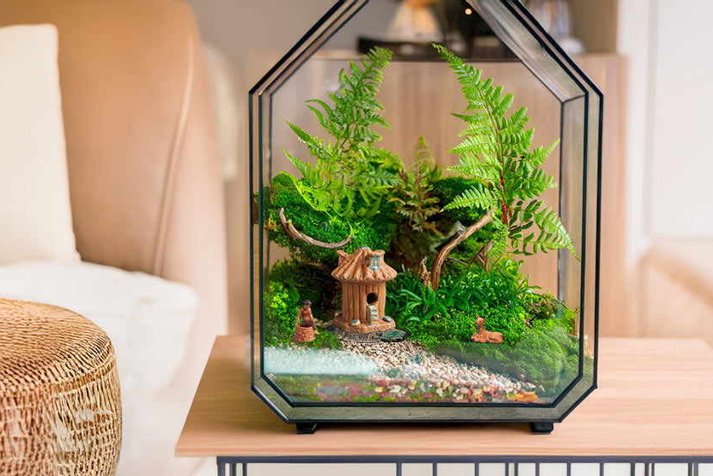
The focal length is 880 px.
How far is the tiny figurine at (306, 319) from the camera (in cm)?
80.0
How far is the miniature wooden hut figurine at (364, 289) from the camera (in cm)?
78.8
